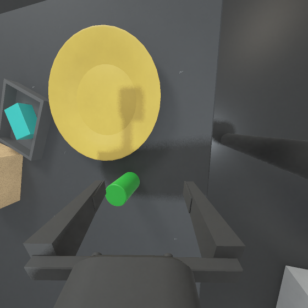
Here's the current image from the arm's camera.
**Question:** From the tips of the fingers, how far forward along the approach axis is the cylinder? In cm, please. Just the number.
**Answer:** 5.1

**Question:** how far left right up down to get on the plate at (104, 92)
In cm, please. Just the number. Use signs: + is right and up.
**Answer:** -8.3, +9.9

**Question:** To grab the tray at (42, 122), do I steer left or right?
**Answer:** left

